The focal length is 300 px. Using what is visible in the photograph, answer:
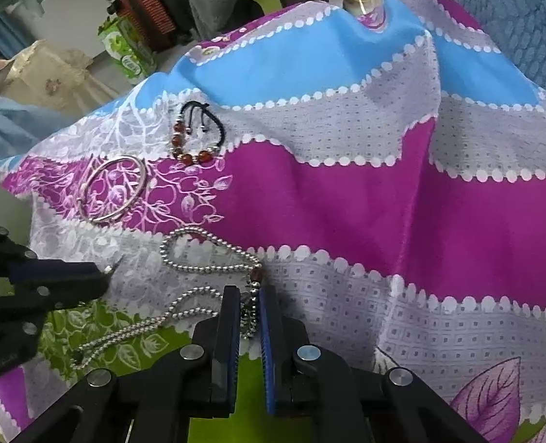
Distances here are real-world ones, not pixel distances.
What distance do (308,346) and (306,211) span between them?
0.073 metres

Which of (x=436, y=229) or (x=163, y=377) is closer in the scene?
(x=163, y=377)

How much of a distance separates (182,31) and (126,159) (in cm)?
147.9

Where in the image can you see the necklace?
[198, 267]

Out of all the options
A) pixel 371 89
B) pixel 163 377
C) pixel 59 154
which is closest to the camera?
pixel 163 377

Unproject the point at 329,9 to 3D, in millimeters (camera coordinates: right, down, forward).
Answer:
(45, -151, 172)

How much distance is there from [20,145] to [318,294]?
2.149ft

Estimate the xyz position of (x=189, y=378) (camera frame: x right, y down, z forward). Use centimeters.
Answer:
(-2.2, 4.3, 7.1)

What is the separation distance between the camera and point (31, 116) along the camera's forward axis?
44.7 cm

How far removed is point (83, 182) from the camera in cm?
21.7

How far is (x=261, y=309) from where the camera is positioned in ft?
0.353

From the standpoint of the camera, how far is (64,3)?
129.9cm

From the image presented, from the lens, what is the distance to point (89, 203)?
0.204 m

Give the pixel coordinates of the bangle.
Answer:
[114,195]

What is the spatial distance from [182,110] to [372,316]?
0.194m

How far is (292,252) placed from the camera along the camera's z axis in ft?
0.418

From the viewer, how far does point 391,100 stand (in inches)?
5.89

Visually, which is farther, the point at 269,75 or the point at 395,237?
the point at 269,75

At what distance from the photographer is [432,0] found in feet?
0.489
